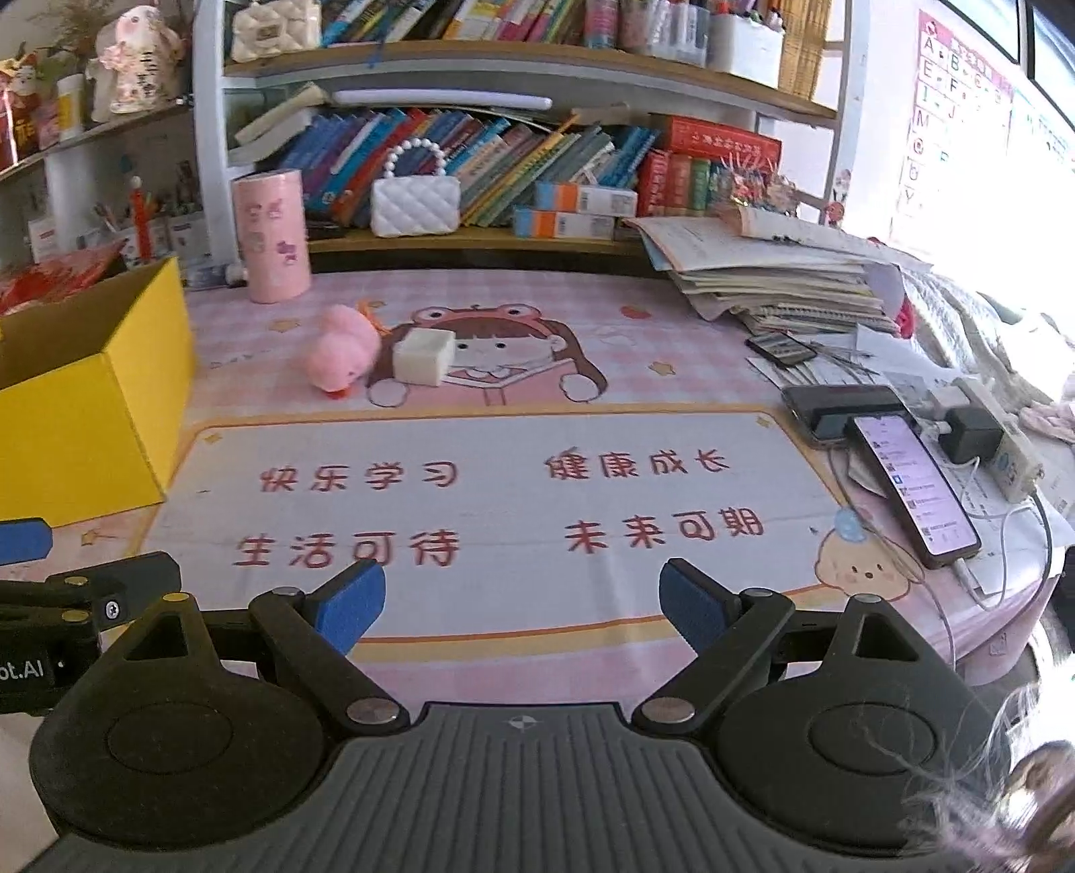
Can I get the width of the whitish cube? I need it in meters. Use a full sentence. A grasp on the whitish cube requires a jaw opening of about 0.053 meters.
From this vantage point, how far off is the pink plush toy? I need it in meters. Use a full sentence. The z-distance from the camera to the pink plush toy is 0.376 meters.
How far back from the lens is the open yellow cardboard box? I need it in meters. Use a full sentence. From the viewpoint of this photo, the open yellow cardboard box is 0.220 meters away.
